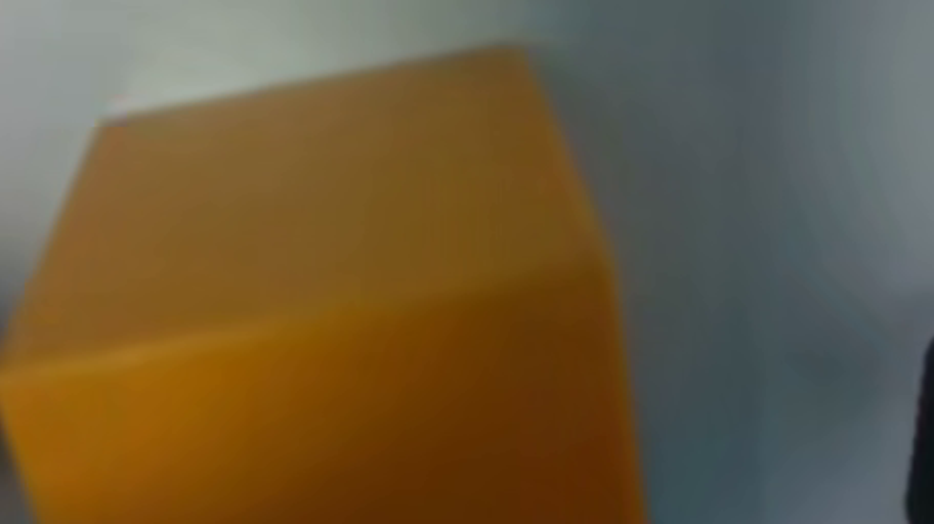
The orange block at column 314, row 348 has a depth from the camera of 9.1 centimetres.
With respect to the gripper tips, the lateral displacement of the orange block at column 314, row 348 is 0.9 centimetres to the left.
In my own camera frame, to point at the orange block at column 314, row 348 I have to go up.
